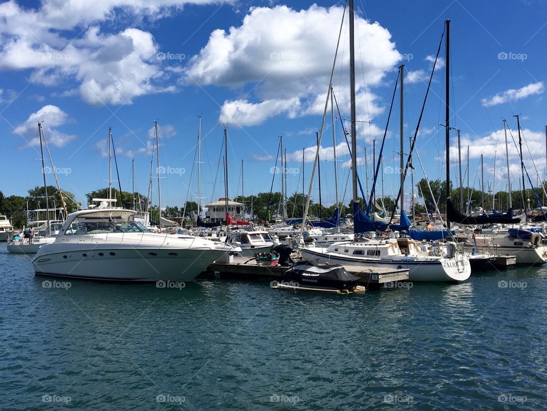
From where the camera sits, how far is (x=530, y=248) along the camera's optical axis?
31750mm

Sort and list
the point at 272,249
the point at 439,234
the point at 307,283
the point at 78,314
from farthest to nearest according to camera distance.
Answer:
the point at 272,249 → the point at 439,234 → the point at 307,283 → the point at 78,314

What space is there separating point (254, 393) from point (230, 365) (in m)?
1.96

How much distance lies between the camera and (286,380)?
11352mm

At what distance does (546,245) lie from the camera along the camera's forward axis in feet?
120

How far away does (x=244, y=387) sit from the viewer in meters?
11.0

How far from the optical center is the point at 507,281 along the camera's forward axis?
84.3 feet

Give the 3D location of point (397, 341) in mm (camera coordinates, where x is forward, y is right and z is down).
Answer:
(14516, 4133, 4492)

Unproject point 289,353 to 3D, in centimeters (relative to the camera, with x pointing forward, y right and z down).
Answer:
(1336, 50, 450)

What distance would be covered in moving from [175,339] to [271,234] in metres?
35.5

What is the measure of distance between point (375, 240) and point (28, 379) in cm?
2009

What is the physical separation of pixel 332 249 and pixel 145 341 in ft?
47.2

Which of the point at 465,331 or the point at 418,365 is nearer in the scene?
the point at 418,365

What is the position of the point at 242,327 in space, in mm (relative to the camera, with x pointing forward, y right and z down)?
(16266, -1155, 4546)

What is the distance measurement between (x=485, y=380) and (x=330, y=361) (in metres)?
4.03

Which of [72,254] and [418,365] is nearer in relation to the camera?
[418,365]

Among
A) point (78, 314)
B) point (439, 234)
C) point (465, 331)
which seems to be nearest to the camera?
point (465, 331)

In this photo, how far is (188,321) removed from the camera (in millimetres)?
17203

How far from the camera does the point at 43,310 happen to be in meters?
19.5

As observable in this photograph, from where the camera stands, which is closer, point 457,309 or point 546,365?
point 546,365

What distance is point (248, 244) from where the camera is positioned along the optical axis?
1378 inches

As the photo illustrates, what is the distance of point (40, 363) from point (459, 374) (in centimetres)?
1188

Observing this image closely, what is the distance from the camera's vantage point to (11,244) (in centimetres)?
5278
